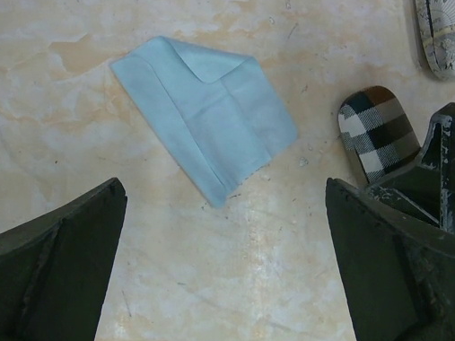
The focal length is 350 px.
depth of the patterned case seen at 446,4
a. 33 cm b. 15 cm c. 155 cm d. 72 cm
a. 33 cm
Measure the width of the folded blue cloth seen at 205,116 from the image.
a. 57 cm b. 11 cm c. 19 cm d. 33 cm
b. 11 cm
